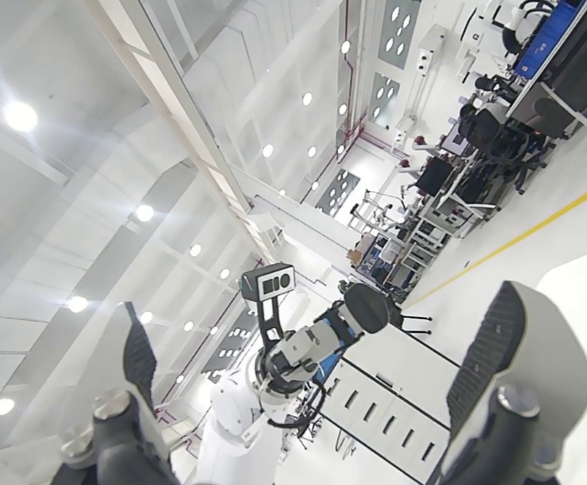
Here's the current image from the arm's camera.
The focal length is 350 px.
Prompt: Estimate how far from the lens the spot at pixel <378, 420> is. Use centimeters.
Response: approx. 185 cm

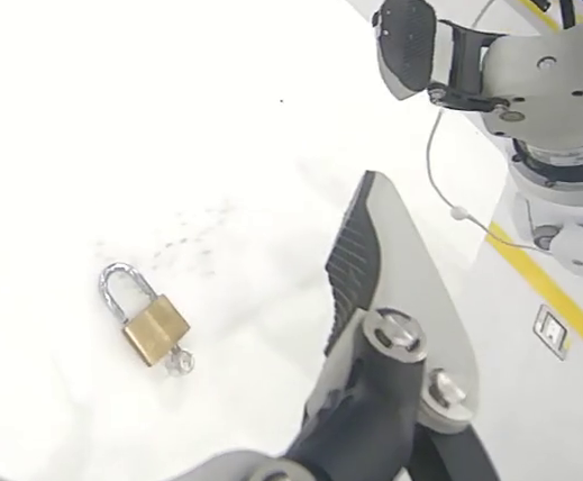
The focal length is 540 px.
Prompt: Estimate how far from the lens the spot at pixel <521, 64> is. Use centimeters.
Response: approx. 32 cm

